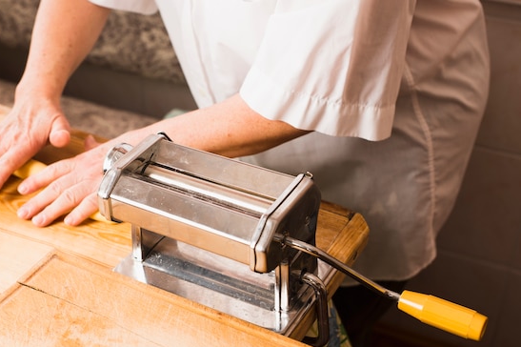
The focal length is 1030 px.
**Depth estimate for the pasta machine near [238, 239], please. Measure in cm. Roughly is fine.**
Its depth is about 88 centimetres.

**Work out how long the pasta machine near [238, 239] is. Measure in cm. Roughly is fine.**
That's around 37 centimetres.

